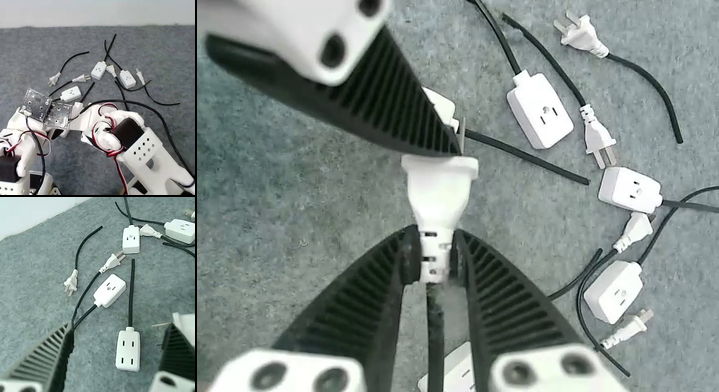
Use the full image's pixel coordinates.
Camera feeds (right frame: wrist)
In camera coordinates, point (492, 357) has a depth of 0.082 m.
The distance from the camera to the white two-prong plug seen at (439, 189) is 0.137 m.
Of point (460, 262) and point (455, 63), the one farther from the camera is point (455, 63).
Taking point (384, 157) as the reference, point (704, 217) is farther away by 0.116 m.
